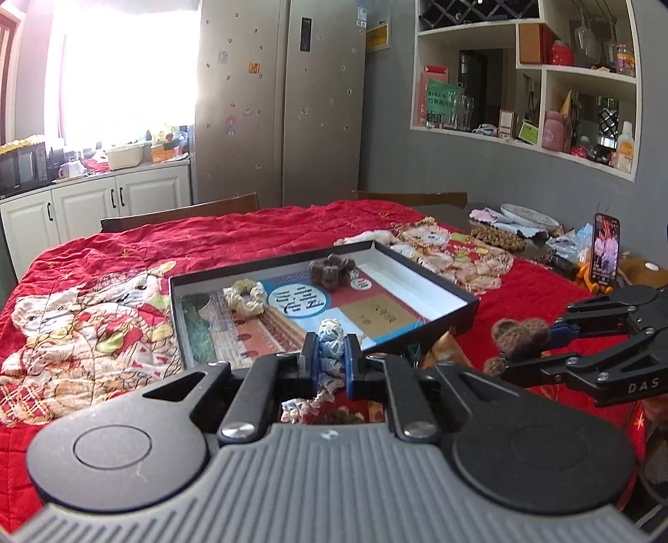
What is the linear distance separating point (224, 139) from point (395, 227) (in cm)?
105.1

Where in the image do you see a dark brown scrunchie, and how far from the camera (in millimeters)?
[331, 270], 399 millimeters

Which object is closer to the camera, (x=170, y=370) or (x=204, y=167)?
(x=170, y=370)

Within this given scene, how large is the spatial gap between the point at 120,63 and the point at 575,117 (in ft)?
8.46

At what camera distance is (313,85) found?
1406 mm

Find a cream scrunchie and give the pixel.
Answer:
(245,295)

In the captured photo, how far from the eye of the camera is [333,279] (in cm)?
40.2

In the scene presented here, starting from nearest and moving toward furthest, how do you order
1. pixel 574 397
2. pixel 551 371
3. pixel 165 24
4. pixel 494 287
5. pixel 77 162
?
pixel 551 371 → pixel 574 397 → pixel 494 287 → pixel 77 162 → pixel 165 24

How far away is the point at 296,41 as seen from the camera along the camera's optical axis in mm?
1260

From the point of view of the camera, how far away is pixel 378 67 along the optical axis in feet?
4.88

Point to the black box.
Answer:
(467, 298)

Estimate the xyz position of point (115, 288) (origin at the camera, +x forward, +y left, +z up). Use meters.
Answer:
(0.379, 0.319, -0.034)

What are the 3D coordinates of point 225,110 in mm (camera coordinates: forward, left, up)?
(1268, 496, 726)

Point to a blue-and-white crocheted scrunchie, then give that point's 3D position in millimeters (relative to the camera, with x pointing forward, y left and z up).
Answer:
[329,334], at (142, 1, -32)

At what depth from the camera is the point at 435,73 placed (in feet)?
4.07

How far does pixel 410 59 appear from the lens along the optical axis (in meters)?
1.30

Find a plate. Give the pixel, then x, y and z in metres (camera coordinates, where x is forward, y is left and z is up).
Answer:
(528, 217), at (0.809, -0.605, 0.147)

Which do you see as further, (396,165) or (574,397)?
(396,165)

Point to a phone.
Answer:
(606,250)

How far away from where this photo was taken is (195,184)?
137.4 centimetres

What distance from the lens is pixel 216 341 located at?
303 mm

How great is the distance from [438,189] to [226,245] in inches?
42.99

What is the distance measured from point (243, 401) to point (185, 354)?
0.755 ft
